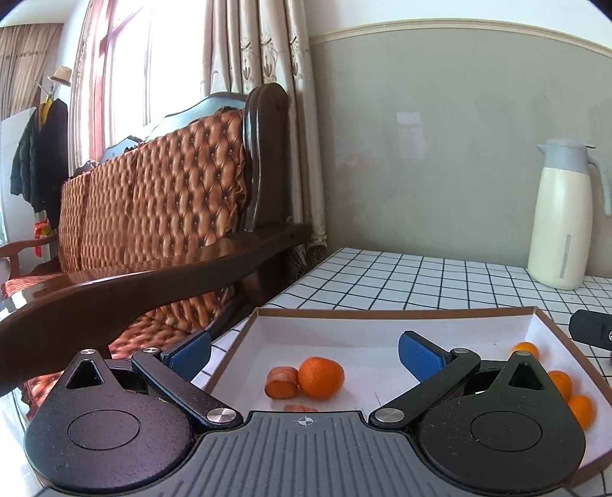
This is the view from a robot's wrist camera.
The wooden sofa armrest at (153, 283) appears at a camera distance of 12.0 inches.
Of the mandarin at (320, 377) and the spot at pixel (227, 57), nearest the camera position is the mandarin at (320, 377).
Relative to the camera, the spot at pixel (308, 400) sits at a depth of 9.1 inches.
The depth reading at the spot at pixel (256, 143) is 21.7 inches.
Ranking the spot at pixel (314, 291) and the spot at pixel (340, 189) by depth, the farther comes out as the spot at pixel (340, 189).
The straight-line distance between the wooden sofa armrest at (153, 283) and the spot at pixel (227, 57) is 26.3 inches.
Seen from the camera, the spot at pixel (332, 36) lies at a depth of 21.7 inches.
